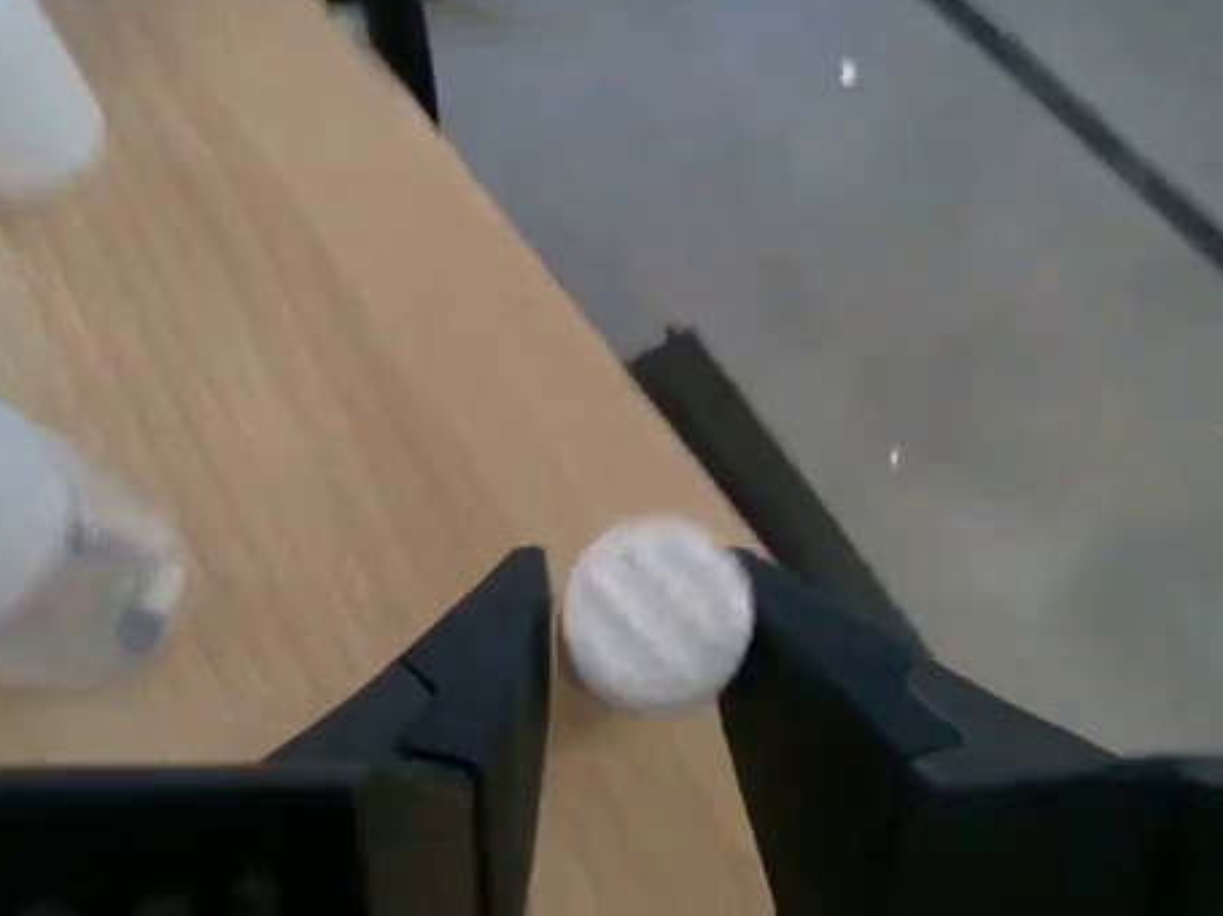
The true width of the white cap at pixel x=658, y=620 is 19 millimetres.
